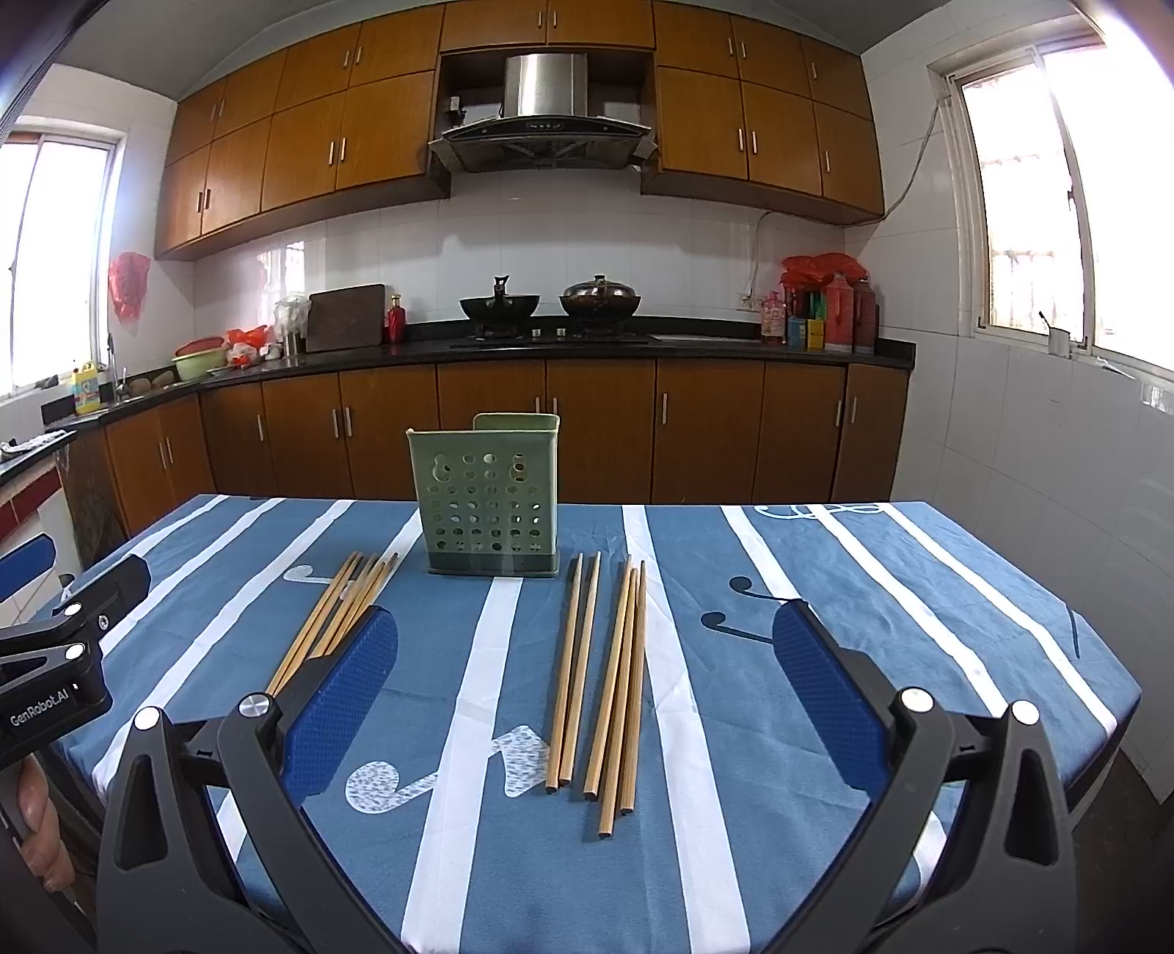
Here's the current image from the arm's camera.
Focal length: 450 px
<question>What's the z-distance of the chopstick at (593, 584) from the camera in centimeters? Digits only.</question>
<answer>41.1</answer>
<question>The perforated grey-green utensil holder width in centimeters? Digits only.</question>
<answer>12.9</answer>
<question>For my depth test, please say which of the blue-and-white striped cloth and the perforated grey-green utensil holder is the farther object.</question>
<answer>perforated grey-green utensil holder</answer>
